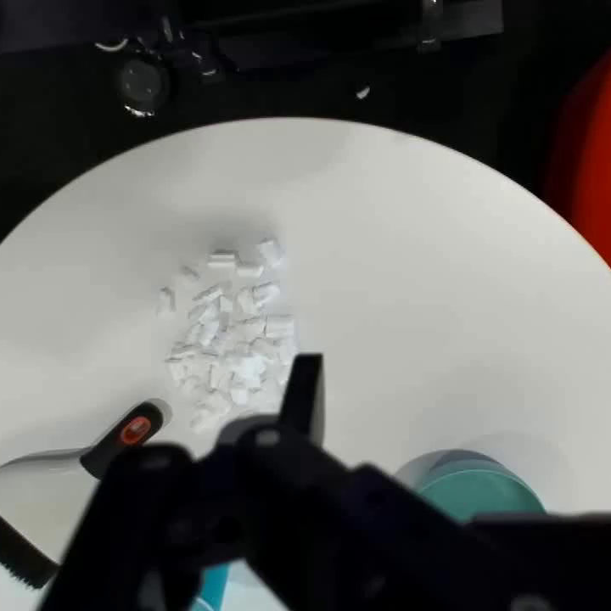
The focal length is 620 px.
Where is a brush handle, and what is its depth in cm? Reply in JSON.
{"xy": [143, 421], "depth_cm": 70.8}
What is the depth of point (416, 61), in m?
1.34
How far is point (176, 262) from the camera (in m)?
0.68
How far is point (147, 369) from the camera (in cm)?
71.5
